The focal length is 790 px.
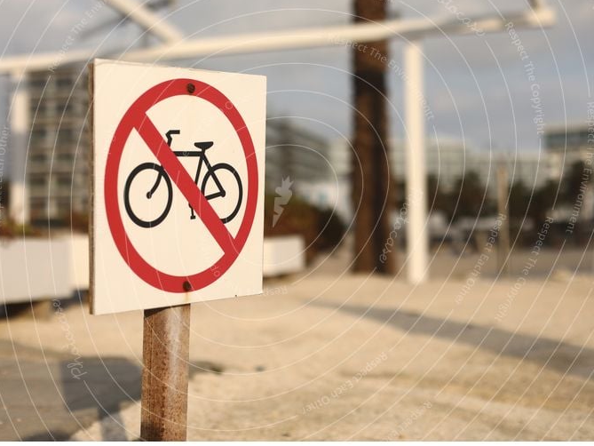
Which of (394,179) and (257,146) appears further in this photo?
(394,179)

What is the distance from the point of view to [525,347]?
7.51 meters

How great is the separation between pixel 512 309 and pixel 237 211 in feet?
25.8

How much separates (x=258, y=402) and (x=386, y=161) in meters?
10.0

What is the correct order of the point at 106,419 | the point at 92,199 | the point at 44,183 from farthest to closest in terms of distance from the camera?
the point at 44,183, the point at 106,419, the point at 92,199

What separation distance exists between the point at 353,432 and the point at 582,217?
117 feet

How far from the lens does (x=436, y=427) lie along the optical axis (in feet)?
16.0

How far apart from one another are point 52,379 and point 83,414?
135 cm

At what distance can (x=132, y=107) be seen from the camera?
2.44 m

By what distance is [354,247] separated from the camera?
16243mm

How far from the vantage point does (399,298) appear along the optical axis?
39.4ft

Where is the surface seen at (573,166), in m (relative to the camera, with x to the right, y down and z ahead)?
(18.92, -3.86, 54.46)

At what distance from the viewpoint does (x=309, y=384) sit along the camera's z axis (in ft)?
20.7

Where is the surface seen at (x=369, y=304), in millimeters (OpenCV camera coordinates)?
(1057, 1180, 11471)

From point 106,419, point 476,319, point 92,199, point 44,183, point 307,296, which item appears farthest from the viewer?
point 44,183

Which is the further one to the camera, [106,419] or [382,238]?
[382,238]

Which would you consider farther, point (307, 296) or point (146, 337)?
point (307, 296)

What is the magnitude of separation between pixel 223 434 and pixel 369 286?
30.6 ft

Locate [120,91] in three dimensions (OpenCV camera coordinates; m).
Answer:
(-0.54, -0.40, 2.42)

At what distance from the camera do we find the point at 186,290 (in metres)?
2.56

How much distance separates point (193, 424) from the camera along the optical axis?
16.4 ft

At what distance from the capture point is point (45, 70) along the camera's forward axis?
16709mm

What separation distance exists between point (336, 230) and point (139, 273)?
2136cm
